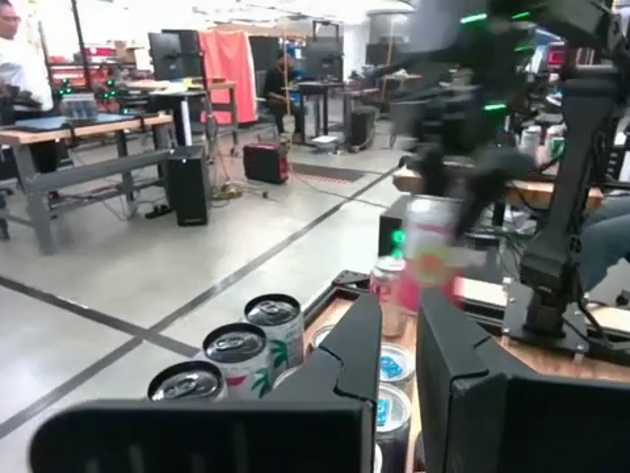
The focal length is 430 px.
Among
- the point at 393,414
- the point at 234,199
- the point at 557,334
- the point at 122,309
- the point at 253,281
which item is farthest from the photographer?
the point at 234,199

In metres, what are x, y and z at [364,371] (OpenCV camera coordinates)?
(0.008, 0.021, 0.065)

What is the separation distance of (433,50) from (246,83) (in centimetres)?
496.7

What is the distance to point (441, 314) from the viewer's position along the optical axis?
3.49 inches

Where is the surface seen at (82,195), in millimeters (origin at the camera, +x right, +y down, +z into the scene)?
(-2045, -363, 3859)

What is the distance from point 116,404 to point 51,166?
3983 millimetres

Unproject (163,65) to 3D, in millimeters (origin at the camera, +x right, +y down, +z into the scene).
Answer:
(-1478, -1678, 4256)

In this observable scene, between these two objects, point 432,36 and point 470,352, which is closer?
point 470,352

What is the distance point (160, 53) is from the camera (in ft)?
13.81

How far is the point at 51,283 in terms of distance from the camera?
9.214 feet

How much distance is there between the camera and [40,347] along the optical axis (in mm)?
2176

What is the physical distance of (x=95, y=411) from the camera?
0.117 ft

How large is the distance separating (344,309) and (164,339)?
1.70 meters

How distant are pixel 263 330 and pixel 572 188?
0.49m

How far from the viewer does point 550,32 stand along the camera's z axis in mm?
442

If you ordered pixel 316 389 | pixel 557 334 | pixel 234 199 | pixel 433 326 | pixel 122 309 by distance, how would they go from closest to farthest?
pixel 316 389 → pixel 433 326 → pixel 557 334 → pixel 122 309 → pixel 234 199

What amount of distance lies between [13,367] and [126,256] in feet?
3.95

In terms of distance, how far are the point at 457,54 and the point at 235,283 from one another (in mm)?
2513

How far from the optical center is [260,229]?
3.65 m

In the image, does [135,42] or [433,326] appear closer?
[433,326]

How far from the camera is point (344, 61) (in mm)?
5409

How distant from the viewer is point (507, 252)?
2782mm

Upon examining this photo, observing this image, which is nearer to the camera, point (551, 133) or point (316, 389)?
point (316, 389)
